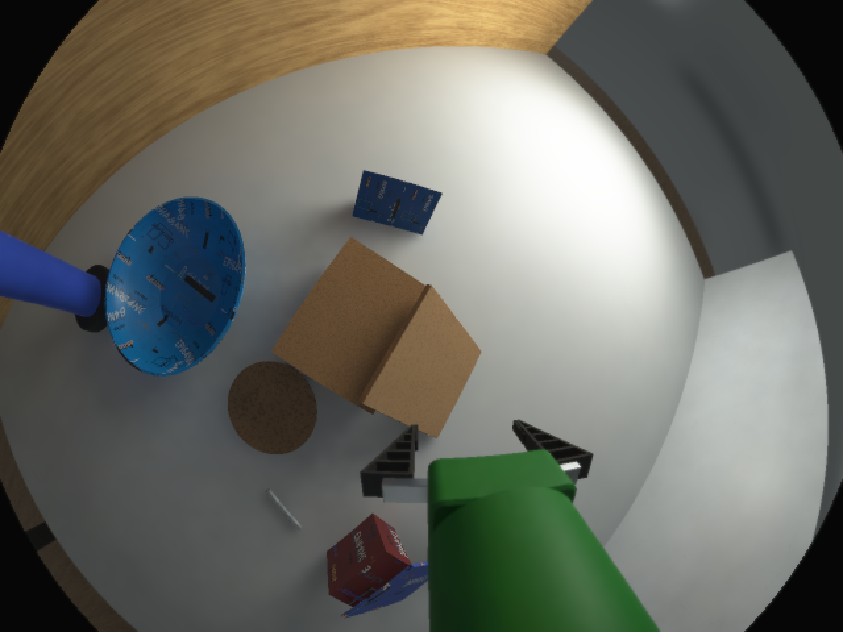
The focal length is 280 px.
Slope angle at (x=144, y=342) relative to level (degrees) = 49
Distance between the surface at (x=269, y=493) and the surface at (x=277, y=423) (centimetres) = 8.5
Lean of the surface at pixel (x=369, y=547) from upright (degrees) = 0
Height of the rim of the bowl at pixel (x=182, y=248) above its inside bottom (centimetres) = 5.7
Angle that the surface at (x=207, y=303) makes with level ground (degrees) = 0
